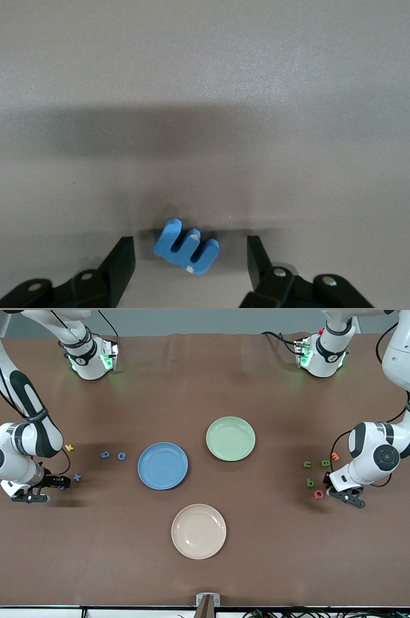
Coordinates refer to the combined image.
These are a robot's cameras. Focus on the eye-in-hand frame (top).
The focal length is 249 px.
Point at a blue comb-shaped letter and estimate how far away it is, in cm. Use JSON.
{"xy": [187, 246], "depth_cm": 14.8}
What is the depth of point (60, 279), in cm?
15.9
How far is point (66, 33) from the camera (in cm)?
13.0
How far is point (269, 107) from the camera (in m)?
0.14
